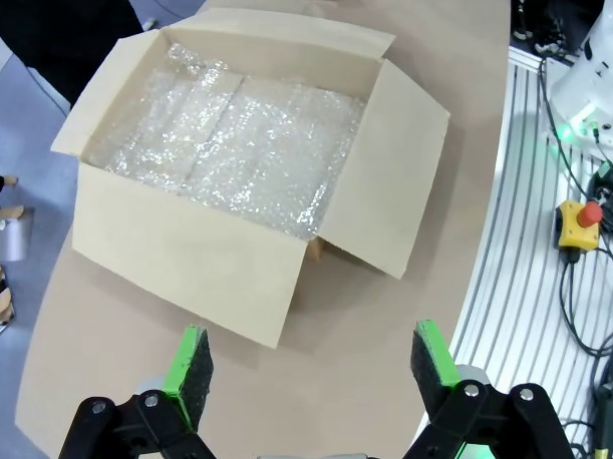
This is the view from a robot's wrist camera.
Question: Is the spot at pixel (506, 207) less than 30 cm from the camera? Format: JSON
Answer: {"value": false}

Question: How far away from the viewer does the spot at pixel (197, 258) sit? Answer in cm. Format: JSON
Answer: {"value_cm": 39.8}

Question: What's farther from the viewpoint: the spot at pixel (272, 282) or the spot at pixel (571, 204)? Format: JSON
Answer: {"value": "spot at pixel (571, 204)"}

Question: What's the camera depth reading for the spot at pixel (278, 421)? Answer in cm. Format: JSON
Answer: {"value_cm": 40.6}

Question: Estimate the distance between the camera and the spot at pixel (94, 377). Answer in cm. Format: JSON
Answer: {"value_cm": 44.1}

